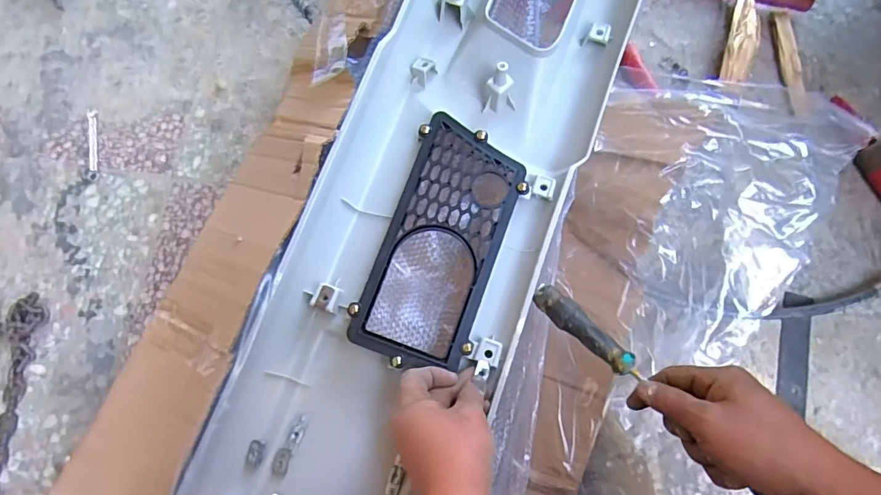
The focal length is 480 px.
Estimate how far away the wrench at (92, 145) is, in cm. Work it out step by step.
Edge pixels: (93, 109), (91, 181)
Actual size across the view ~ 10.3 cm
Size in the image = sqrt((93 - 91)**2 + (181 - 109)**2) = 72 px
Distance from the camera = focal length * actual size / size in the image = 480 * 10.3 / 72 = 68.7 cm
